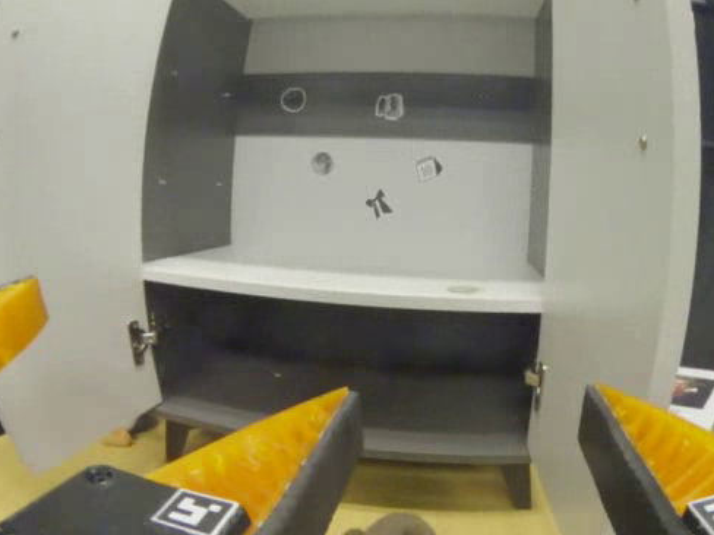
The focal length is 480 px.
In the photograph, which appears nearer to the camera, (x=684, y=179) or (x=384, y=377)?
(x=684, y=179)

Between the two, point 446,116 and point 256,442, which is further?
point 446,116

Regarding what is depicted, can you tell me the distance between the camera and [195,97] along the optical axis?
61.9 centimetres

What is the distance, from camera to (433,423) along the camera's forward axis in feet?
1.803

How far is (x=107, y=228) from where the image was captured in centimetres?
47.4

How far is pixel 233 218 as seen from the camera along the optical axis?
2.601ft

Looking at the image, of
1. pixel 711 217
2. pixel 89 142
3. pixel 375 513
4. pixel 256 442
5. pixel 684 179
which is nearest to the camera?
pixel 256 442

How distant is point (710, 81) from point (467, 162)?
2.405ft

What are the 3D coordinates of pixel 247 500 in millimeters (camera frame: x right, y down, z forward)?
(-28, 61, 95)

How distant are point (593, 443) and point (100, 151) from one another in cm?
51.5

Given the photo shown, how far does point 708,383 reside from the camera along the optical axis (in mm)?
588

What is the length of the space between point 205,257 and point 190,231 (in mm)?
61

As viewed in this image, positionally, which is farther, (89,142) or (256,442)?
(89,142)

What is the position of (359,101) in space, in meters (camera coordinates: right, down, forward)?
(-0.005, -0.298, 0.707)

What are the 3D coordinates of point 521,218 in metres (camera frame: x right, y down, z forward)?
(0.251, -0.083, 0.682)

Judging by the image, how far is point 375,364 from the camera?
740mm

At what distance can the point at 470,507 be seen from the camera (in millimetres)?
519

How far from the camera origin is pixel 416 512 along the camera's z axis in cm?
51.9

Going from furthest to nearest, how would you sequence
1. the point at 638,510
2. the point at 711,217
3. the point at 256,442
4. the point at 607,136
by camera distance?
the point at 711,217, the point at 607,136, the point at 256,442, the point at 638,510

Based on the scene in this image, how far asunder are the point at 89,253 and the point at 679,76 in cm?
52.9

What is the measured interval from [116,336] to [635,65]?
0.569 metres

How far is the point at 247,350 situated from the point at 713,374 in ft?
2.619

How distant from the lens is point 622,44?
0.213m
